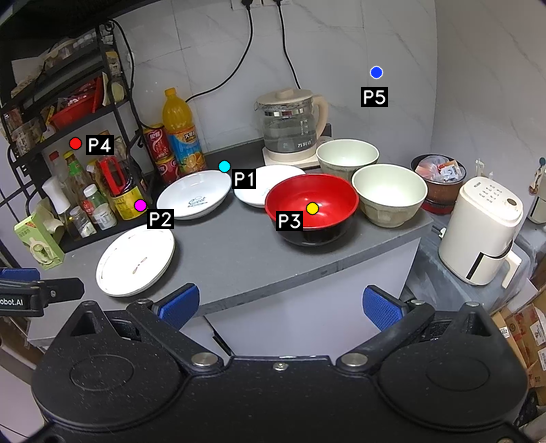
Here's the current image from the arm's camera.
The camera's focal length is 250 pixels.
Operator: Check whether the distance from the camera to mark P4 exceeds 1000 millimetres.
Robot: No
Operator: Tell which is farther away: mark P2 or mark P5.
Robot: Mark P5
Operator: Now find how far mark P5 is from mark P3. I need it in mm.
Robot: Approx. 619 millimetres
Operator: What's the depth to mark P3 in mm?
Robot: Approx. 507 millimetres
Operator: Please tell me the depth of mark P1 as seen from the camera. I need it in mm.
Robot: Approx. 761 millimetres
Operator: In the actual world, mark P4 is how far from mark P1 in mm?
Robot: Approx. 506 millimetres
